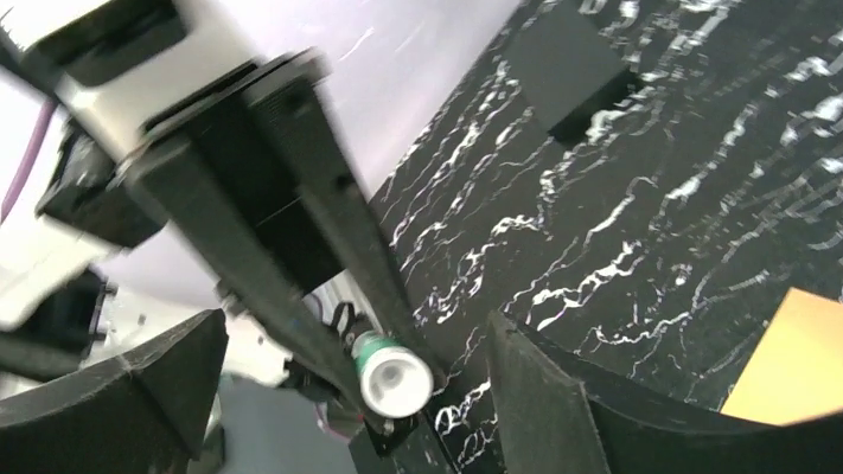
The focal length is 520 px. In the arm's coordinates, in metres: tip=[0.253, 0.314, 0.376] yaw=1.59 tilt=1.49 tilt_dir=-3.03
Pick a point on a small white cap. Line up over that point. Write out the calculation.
Small white cap: at (398, 383)
Going straight down, the gripper lands at: (398, 337)
Error right in the image ≈ -0.005 m
Error up in the image ≈ -0.012 m
Image right, in the arm's axes = (cos(yaw), sin(yaw)) = (cos(1.59), sin(1.59)) = (-0.019, 1.000)
Image up, in the arm's axes = (-sin(yaw), cos(yaw)) = (-1.000, -0.019)
Move = error right × image right + error up × image up = -0.005 × (-0.019, 1.000) + (-0.012) × (-1.000, -0.019) = (0.012, -0.005) m
Goal = tip + move = (0.253, 0.314) + (0.012, -0.005) = (0.265, 0.309) m
Distance to move = √(0.012² + (-0.005)²) = 0.013 m
Lined up already (within 0.02 m)? 0.013 < 0.02, so yes
